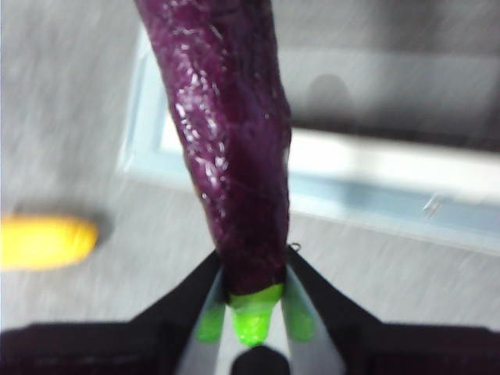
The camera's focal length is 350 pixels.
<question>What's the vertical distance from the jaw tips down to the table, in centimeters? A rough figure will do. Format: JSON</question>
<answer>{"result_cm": 12}</answer>
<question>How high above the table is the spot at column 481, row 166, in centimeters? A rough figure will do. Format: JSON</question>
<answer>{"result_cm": 4}</answer>
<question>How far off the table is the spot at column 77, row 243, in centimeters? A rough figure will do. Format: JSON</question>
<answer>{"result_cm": 3}</answer>
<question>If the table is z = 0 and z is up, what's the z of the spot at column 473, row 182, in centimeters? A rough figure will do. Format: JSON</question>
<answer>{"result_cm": 4}</answer>
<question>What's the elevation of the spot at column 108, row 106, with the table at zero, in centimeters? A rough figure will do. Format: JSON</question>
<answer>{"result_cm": 0}</answer>
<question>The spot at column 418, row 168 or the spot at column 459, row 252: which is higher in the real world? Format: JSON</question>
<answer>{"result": "spot at column 418, row 168"}</answer>
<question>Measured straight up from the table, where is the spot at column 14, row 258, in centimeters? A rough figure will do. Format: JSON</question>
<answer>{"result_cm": 4}</answer>
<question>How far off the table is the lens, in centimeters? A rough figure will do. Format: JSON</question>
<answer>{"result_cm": 24}</answer>
